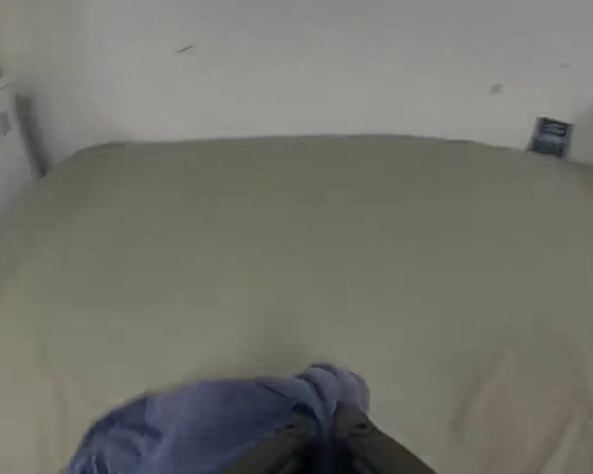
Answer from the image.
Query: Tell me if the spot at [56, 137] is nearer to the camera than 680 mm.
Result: no
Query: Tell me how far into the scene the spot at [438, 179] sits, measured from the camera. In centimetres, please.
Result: 72.3 cm
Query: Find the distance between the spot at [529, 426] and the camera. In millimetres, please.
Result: 264 mm
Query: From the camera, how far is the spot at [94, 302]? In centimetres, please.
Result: 43.0 cm
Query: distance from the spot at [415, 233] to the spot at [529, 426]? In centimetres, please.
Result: 36.2 cm
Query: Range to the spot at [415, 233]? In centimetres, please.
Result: 54.7 cm
